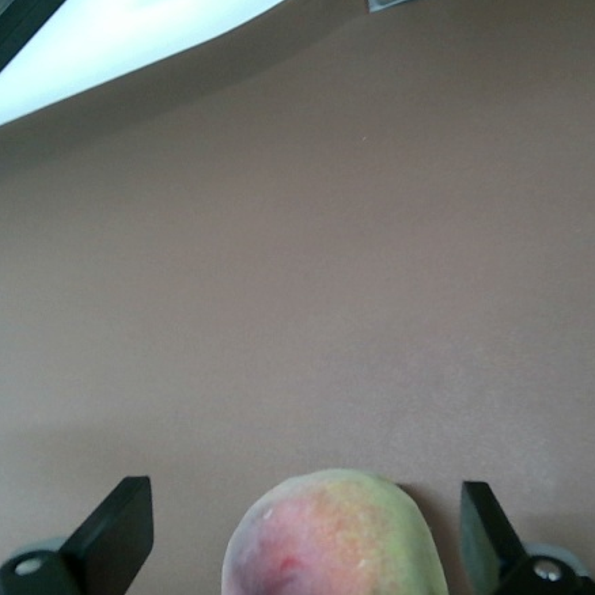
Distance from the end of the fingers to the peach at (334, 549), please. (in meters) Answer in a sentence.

The peach at (334, 549) lies roughly 0.018 m from the fingertips.

